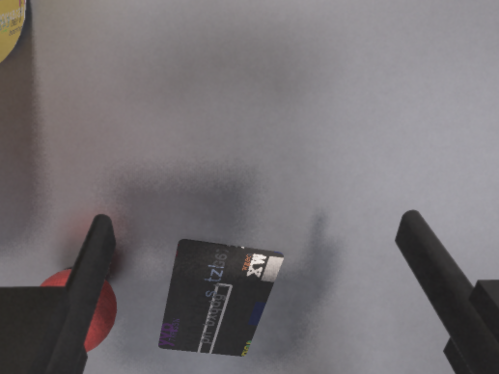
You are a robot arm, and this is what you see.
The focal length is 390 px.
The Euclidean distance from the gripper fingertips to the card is 115 mm.
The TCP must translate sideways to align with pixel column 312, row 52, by 25 mm to the right.
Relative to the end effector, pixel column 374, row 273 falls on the right.
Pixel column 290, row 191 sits 73 mm from the gripper's fingertips.
